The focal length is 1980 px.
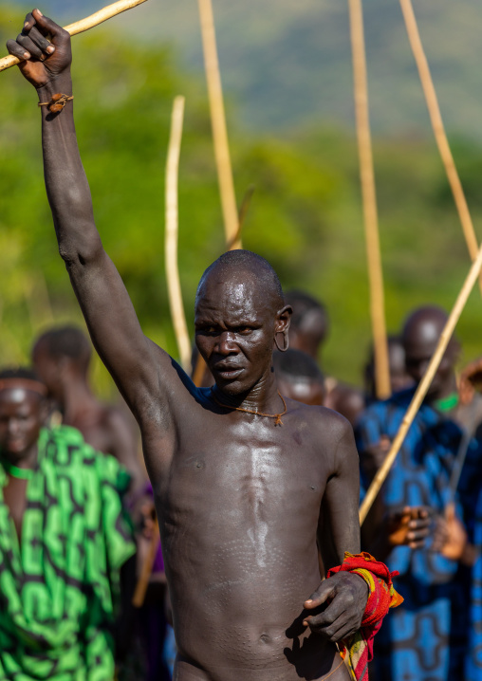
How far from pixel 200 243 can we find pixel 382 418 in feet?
140

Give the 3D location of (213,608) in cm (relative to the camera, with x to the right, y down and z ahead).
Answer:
(-7, 68, 500)

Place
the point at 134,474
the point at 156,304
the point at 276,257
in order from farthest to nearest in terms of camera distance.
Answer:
the point at 276,257 → the point at 156,304 → the point at 134,474

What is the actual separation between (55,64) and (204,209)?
4930 cm

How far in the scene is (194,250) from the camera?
173 feet

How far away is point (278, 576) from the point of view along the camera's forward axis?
16.6ft

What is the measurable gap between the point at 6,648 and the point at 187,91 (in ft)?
168

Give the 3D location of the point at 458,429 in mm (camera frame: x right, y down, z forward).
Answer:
(1096, 446, 9984)

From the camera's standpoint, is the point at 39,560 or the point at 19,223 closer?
the point at 39,560

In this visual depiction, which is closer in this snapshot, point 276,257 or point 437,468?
point 437,468

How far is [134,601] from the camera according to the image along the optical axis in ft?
31.5

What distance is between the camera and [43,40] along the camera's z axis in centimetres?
472

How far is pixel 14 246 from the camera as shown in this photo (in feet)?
93.8

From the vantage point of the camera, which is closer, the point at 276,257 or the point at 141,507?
the point at 141,507

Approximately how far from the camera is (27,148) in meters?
40.3

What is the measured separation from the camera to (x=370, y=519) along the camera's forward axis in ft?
27.0

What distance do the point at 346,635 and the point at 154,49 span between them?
52231 mm

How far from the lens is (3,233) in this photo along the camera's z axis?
29312 mm

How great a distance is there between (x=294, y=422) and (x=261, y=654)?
72 centimetres

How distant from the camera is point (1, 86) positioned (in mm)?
38844

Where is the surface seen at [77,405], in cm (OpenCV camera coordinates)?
(-101, 40, 1220)

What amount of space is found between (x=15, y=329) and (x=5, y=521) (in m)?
22.2

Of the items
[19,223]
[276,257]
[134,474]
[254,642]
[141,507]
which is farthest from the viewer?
[276,257]
